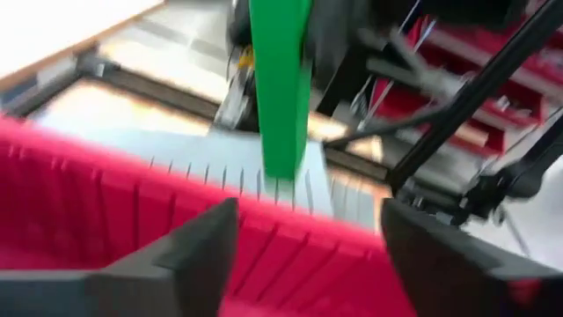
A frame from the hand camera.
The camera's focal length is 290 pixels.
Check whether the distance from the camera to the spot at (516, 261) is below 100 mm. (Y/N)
Y.
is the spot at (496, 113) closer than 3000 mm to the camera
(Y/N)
Y.
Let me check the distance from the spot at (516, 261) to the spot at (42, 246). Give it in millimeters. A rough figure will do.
440 mm
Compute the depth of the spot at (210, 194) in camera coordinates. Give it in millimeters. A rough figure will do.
257 mm from the camera.
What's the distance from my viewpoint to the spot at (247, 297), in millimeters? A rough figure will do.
Looks like 380 mm.
